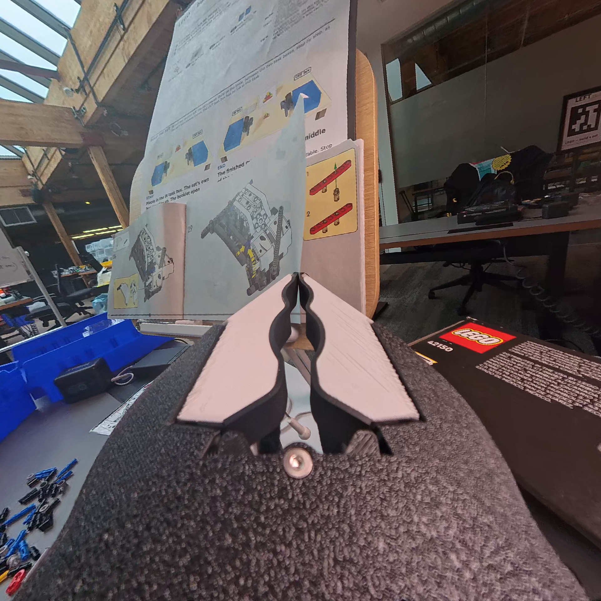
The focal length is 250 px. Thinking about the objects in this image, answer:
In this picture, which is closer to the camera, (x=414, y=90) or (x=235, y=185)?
(x=235, y=185)

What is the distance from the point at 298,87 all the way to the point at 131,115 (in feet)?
20.16

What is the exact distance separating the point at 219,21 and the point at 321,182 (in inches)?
11.18

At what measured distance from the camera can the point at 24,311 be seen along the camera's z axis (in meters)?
2.33

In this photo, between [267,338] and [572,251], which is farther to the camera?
[572,251]

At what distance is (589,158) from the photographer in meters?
1.79

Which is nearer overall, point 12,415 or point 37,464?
point 37,464

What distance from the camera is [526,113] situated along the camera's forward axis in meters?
2.37

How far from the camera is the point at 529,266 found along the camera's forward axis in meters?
1.98

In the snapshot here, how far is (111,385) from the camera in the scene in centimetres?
51.7

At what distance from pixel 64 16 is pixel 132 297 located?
5.83m

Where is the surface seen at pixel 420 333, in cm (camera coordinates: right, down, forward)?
(80.7, 22.2, 169.5)

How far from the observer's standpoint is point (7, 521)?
0.900ft

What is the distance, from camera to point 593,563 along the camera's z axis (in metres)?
0.07

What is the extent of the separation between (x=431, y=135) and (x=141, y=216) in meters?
3.51

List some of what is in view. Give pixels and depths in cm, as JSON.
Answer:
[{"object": "open instruction booklet", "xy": [331, 195], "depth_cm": 18.1}]

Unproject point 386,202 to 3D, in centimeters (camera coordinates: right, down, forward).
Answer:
(114.4, -130.2, 334.6)

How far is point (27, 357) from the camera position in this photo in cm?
59.8
